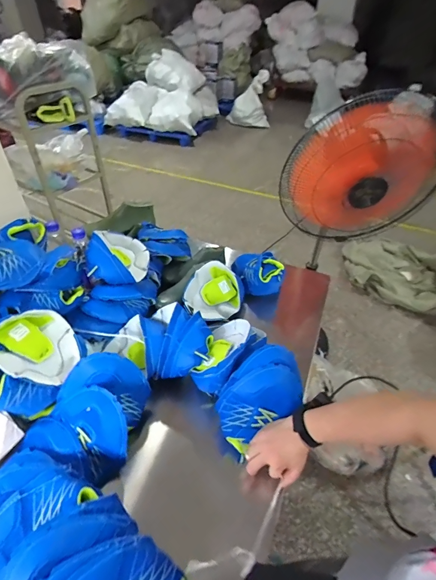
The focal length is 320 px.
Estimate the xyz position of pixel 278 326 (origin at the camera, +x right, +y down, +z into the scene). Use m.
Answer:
(0.228, 0.136, 1.205)

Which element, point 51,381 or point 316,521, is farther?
point 316,521

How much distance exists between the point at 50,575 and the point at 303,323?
3.077 ft

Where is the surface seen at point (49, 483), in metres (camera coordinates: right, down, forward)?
(-0.256, 0.296, 0.490)

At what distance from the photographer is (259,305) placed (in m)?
1.070

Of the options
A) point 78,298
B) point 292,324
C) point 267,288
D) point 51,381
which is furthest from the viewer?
point 292,324

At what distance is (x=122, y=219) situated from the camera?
1.139m

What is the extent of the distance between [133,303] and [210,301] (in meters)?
0.219

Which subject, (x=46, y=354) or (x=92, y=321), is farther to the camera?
(x=92, y=321)

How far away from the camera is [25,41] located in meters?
1.087

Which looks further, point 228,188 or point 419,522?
point 228,188

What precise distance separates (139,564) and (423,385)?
5.232ft

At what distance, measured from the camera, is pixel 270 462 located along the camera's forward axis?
0.564 m

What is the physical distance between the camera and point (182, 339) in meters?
0.695

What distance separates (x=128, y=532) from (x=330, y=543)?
1030 millimetres

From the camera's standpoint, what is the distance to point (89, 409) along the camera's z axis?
0.573m

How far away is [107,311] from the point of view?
794 millimetres

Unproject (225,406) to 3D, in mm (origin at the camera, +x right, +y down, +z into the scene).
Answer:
(14, 227, 625)

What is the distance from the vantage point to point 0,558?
0.443 metres

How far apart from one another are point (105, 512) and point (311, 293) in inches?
32.97

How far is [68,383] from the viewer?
609 mm

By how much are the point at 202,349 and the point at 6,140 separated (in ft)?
5.882

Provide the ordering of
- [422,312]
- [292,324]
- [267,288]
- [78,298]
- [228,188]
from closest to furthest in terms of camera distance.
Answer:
[78,298]
[267,288]
[292,324]
[422,312]
[228,188]
